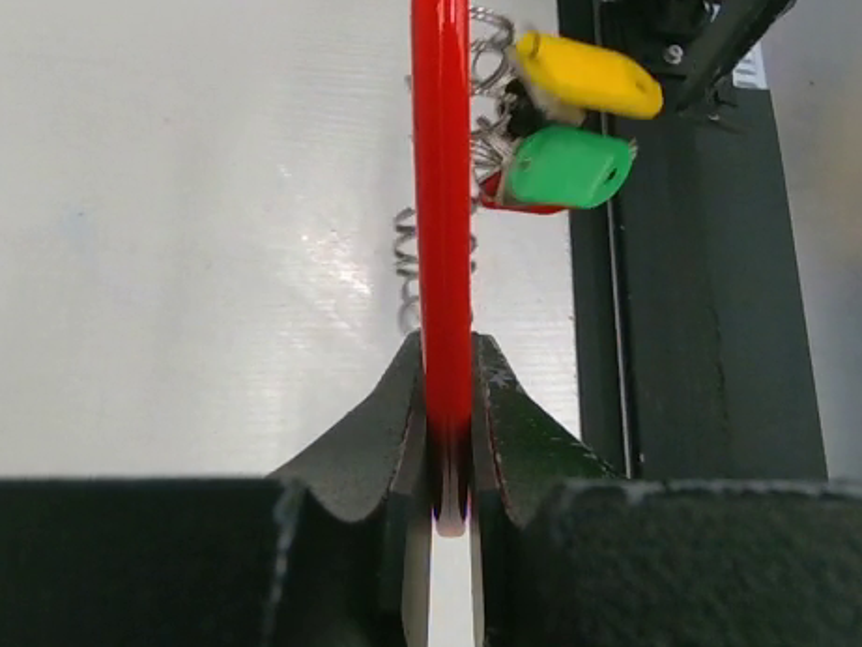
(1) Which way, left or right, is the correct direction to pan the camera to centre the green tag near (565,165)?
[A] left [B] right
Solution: B
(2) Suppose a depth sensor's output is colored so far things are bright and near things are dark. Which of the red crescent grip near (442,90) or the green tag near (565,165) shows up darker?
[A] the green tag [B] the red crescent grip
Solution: B
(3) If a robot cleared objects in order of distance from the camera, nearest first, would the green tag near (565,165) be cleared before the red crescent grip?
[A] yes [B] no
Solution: B
